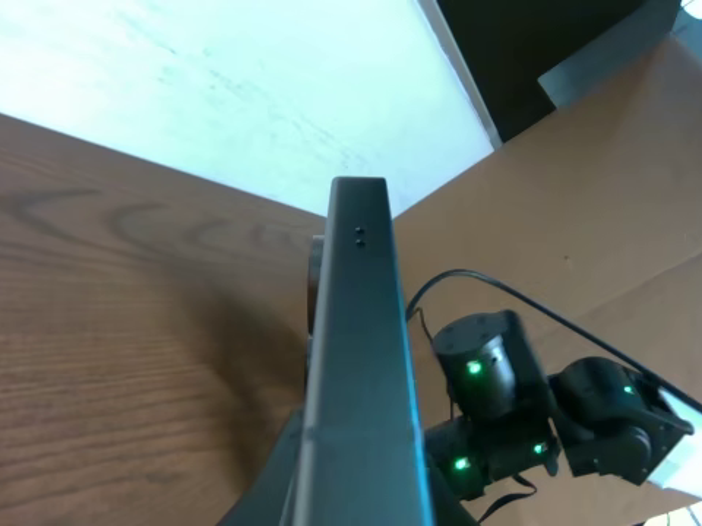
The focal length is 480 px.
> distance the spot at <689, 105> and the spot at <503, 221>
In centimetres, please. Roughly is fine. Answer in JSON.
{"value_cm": 42}
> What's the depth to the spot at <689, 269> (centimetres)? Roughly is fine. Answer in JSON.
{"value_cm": 90}
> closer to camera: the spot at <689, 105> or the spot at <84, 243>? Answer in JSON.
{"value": "spot at <84, 243>"}
